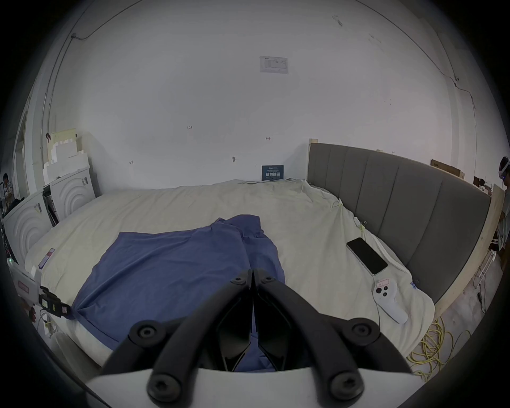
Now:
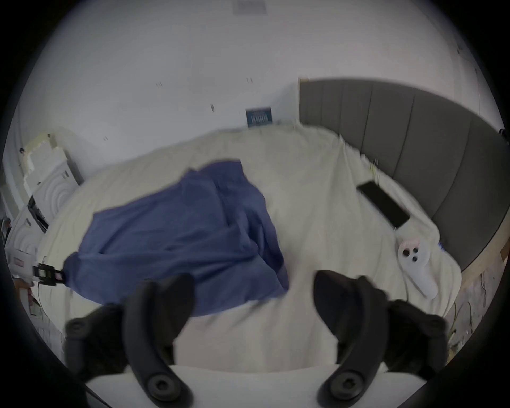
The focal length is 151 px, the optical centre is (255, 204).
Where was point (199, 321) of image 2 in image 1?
hidden
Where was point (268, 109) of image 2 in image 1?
[281, 167]
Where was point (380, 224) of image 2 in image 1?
[361, 271]
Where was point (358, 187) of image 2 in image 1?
[348, 243]
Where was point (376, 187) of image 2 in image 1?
[363, 242]
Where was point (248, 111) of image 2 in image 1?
[264, 166]
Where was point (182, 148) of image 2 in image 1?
[204, 192]
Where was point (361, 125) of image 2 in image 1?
[357, 191]
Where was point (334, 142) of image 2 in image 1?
[333, 204]
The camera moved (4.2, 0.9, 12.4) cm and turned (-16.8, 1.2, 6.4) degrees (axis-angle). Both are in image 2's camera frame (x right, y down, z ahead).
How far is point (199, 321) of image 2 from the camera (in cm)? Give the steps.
Match in image 1: hidden, so can't triangulate
Depth ≈ 16.3 cm
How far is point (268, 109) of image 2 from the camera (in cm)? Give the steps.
Match in image 1: (281, 167)
Lens distortion: too large to triangulate
Depth ≈ 92.6 cm
